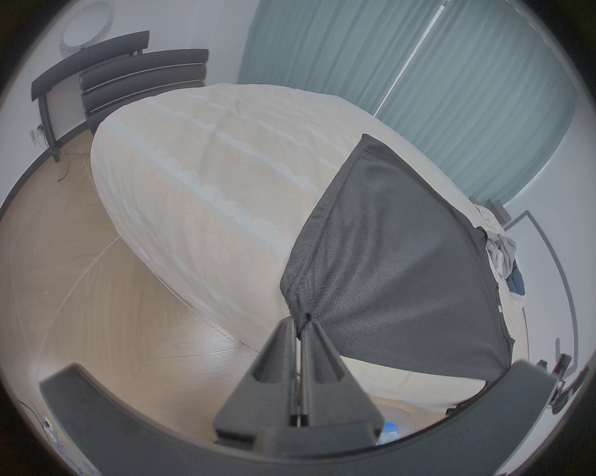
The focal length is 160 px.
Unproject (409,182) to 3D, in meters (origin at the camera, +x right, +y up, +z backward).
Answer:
(0.234, 0.115, -0.284)

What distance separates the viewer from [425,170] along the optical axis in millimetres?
526

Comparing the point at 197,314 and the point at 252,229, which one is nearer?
the point at 252,229

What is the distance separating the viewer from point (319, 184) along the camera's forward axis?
6.96 inches

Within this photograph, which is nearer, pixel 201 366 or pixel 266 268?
pixel 266 268

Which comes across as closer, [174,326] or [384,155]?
[384,155]

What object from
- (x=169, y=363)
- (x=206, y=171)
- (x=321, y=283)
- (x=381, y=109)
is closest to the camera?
(x=321, y=283)

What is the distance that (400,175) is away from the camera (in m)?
0.28

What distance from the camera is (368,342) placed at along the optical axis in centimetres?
10.9

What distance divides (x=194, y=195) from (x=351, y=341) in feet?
0.57

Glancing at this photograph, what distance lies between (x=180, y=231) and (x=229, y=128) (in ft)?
0.53

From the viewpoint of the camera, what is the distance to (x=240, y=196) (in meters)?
0.13

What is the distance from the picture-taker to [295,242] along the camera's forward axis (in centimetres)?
12.7

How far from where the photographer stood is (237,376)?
0.34 m

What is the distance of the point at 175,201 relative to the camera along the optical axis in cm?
11.4

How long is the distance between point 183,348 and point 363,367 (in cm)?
47.0

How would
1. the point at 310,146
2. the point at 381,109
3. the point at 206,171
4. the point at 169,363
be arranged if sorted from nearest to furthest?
the point at 206,171 < the point at 310,146 < the point at 169,363 < the point at 381,109

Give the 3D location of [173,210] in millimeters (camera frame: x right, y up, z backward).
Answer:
(-103, 23, -112)

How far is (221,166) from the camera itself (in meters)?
0.14

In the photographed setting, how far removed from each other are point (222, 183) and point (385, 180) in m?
0.24

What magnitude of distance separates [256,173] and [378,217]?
0.14 m

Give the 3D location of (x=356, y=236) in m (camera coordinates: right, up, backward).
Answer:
(0.056, 0.001, -0.146)

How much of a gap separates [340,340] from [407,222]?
185 millimetres
